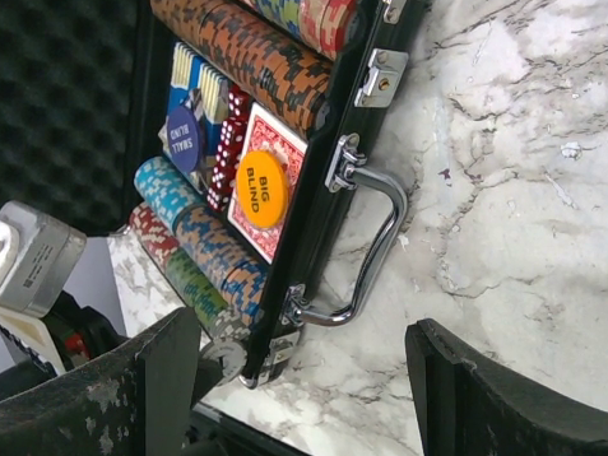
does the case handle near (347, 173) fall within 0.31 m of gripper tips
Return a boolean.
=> true
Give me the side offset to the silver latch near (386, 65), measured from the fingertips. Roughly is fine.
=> right 0.04 m
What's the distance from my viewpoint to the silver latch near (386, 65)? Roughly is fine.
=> 0.23 m
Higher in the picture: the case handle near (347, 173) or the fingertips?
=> the case handle near (347, 173)
